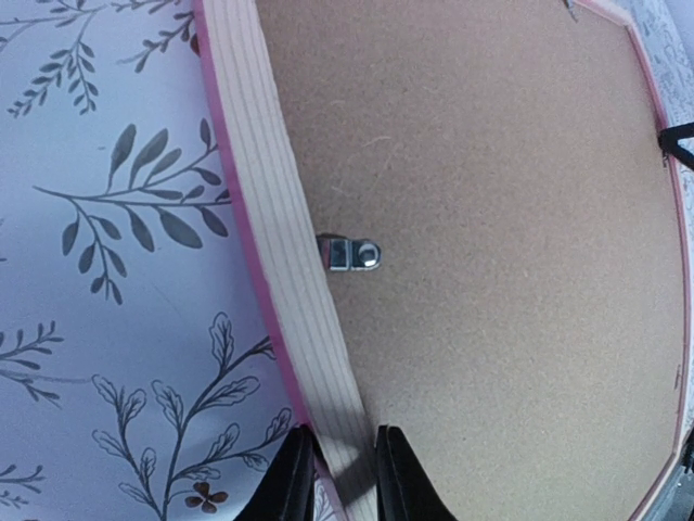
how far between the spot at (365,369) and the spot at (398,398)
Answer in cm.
~1.6cm
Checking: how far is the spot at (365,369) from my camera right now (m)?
~0.103m
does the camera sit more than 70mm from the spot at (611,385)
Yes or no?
Yes
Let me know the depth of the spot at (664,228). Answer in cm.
~19.3cm
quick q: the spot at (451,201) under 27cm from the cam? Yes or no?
Yes
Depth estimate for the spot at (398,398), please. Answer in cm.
~10.7cm
